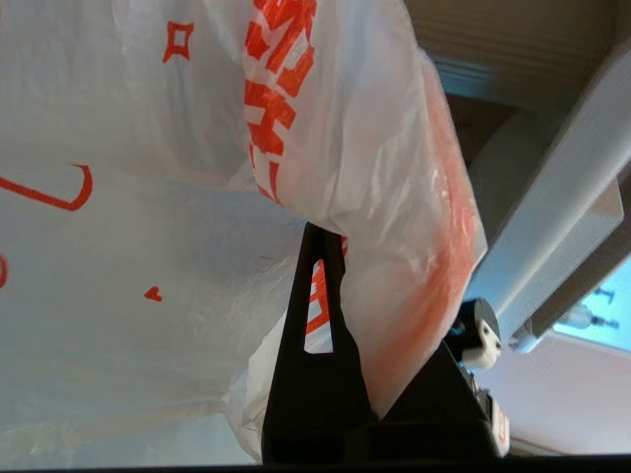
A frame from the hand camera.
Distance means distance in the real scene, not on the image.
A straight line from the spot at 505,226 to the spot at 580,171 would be 10.1cm long.
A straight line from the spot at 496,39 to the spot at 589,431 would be 161.9cm long.
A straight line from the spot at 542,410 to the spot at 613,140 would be 145.4cm long.
